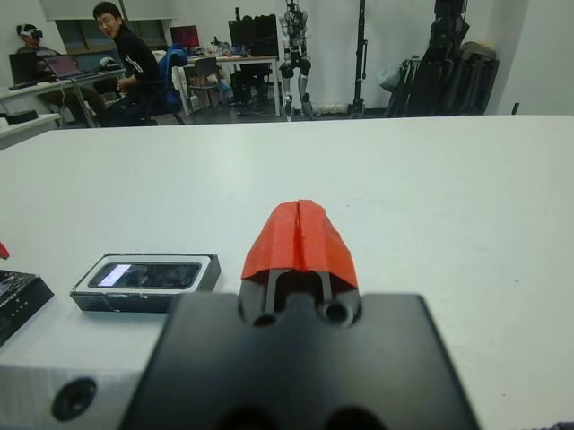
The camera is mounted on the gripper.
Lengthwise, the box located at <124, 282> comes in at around eleven centimetres.
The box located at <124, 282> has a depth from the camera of twenty-one centimetres.
